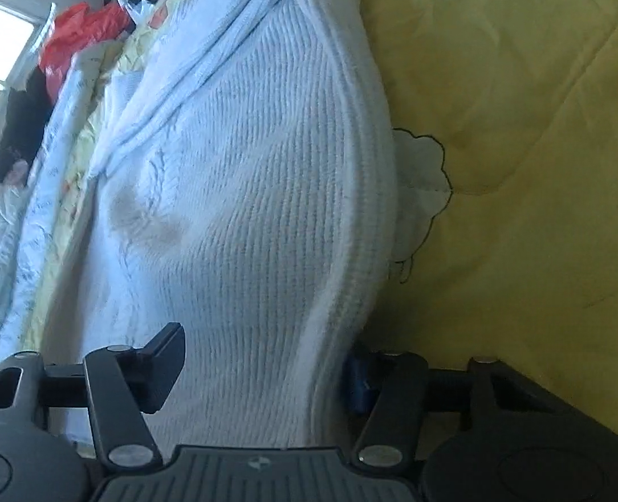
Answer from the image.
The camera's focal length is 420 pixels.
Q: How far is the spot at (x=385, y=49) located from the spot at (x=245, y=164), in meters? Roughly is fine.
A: Roughly 0.10 m.
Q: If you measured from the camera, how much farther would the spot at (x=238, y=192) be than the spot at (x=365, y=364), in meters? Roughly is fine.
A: Roughly 0.11 m.
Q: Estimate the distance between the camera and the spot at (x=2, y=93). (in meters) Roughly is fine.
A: Roughly 1.86 m.
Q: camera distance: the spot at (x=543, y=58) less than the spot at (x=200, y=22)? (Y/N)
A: Y.
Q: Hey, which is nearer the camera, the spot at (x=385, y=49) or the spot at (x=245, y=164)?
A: The spot at (x=385, y=49).
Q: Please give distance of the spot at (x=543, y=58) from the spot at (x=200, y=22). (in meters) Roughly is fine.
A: Roughly 0.39 m.
